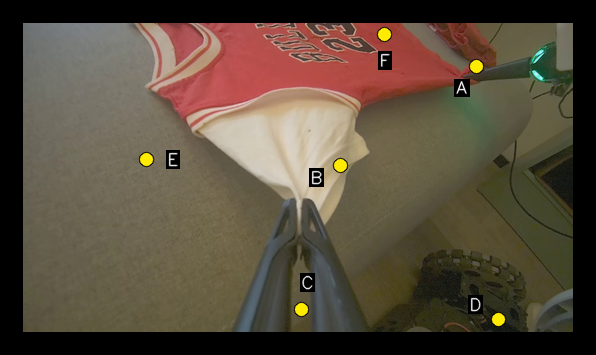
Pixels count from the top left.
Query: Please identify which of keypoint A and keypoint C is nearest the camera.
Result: Keypoint C, I think.
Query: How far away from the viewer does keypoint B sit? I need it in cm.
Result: 13.9 cm or so.
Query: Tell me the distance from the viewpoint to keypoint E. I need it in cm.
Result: Approximately 16.9 cm.
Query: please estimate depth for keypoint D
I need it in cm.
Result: It's roughly 36.7 cm from the lens.
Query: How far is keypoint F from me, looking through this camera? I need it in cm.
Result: I'd say 34.5 cm.
